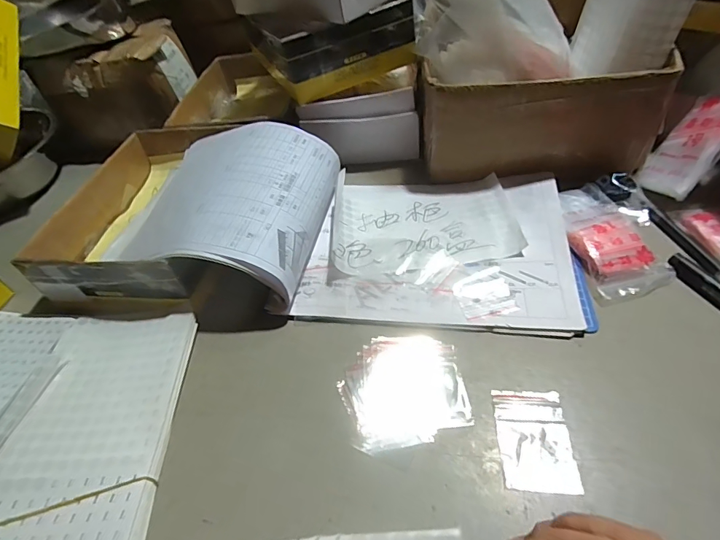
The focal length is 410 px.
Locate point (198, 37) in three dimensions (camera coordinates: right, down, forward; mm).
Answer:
(-269, -387, 687)

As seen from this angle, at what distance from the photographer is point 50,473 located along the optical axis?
1.002 ft

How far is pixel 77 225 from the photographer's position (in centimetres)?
46.9

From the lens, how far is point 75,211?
18.27 inches

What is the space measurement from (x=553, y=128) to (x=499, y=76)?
0.280 ft

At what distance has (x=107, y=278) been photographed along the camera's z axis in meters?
0.390

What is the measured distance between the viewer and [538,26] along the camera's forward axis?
0.445 meters

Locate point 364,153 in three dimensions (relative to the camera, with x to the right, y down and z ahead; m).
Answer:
(0.005, -0.158, 0.561)

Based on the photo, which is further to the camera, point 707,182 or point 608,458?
point 707,182

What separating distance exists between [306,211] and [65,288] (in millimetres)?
253

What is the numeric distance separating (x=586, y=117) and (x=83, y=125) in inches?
28.27

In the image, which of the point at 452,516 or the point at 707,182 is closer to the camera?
the point at 452,516

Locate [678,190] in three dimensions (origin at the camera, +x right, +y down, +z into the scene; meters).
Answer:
(0.322, -0.080, 0.417)

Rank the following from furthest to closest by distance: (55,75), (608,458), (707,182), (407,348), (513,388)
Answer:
(55,75) > (707,182) > (407,348) > (513,388) > (608,458)

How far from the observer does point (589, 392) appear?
0.317 meters

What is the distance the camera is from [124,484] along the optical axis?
0.294m

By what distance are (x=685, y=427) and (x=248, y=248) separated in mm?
363

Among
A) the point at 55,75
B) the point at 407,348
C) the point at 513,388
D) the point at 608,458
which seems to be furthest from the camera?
the point at 55,75

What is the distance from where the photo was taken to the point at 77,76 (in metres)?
0.590

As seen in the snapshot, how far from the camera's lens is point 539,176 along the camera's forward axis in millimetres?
473

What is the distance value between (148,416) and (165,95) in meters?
0.493

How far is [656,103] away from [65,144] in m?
0.783

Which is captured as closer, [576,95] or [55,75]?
[576,95]
